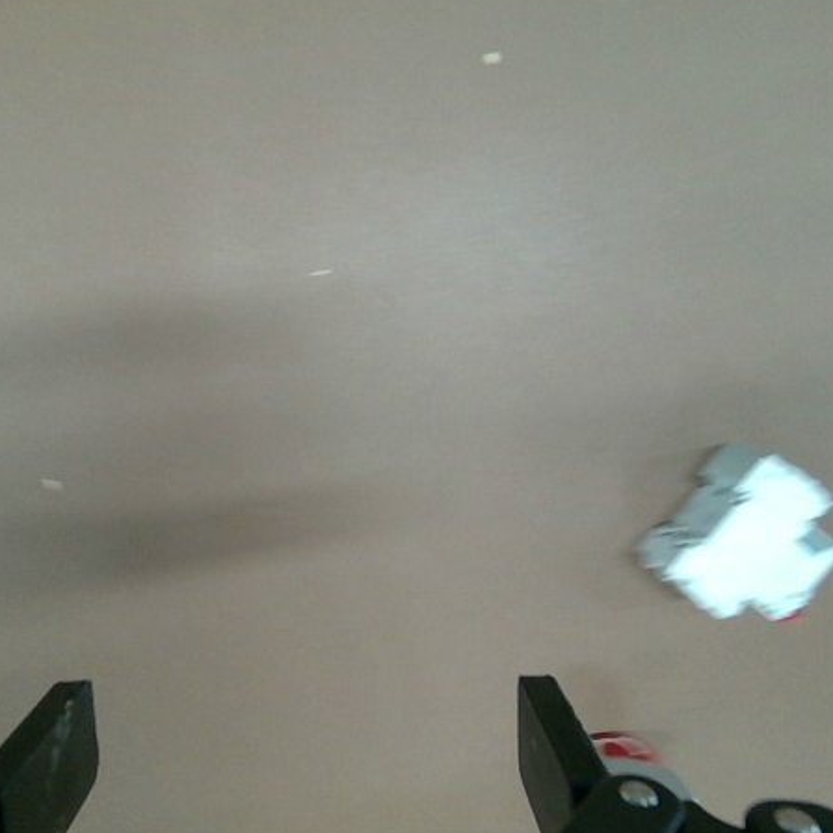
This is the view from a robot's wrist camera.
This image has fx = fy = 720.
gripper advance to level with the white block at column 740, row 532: 18 cm
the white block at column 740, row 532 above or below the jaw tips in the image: Above
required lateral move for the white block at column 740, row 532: Right
